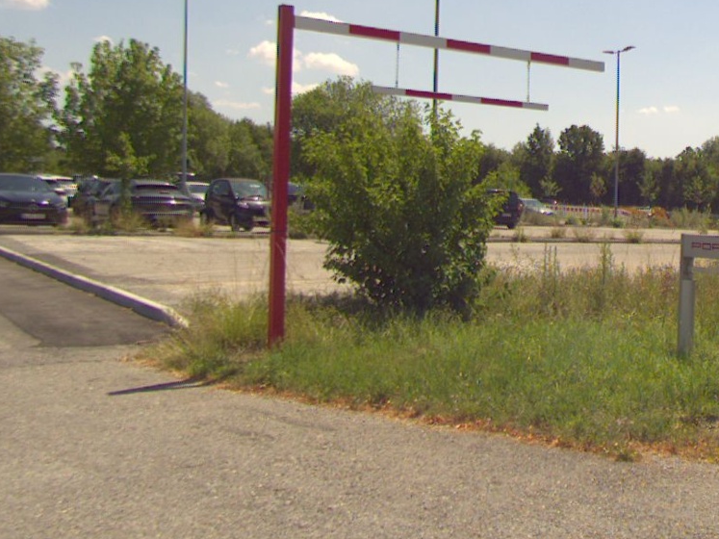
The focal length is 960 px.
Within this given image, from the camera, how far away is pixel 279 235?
8.17 metres

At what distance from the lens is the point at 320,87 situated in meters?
63.5

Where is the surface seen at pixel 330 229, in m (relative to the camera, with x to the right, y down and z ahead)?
(-0.25, -0.38, 9.82)

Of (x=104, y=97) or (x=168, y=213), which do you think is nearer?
(x=168, y=213)

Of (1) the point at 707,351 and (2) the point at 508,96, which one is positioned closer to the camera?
(1) the point at 707,351

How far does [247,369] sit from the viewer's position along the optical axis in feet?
24.6

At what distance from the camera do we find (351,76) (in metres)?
65.2

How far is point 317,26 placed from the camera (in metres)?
8.18

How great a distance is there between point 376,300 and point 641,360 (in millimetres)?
2984

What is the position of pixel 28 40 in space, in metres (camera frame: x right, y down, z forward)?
(-17.30, -11.94, 55.91)

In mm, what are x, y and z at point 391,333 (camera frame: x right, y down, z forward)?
(291, 527, 8288)

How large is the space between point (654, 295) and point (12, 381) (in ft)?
19.3

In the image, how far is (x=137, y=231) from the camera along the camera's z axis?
24.8 m

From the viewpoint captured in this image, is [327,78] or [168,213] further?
[327,78]

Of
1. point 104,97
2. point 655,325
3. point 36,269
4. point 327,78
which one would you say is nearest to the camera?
point 655,325

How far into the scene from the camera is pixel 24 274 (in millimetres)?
14561

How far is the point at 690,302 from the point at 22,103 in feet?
166

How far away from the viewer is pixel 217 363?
25.5 ft

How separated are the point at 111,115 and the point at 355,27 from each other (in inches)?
1977

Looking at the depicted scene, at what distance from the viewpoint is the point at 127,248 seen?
797 inches

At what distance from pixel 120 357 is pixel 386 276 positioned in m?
2.53

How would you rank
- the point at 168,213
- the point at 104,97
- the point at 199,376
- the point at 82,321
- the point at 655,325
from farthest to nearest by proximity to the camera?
1. the point at 104,97
2. the point at 168,213
3. the point at 82,321
4. the point at 655,325
5. the point at 199,376

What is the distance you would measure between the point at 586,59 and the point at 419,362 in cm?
409
